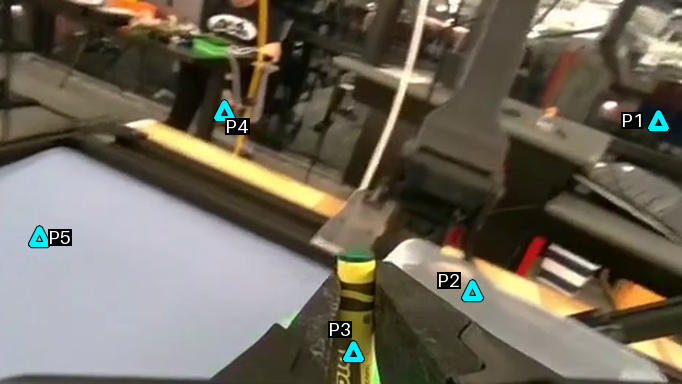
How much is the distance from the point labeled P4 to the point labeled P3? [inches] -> Roughly 82.5 inches in a straight line.
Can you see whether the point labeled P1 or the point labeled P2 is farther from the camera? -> The point labeled P1, I'd say.
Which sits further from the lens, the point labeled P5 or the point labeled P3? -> The farther one is the point labeled P5.
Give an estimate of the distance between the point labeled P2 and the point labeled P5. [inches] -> That's roughly 13.0 inches.
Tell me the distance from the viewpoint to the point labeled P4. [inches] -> It's roughly 81.9 inches from the lens.
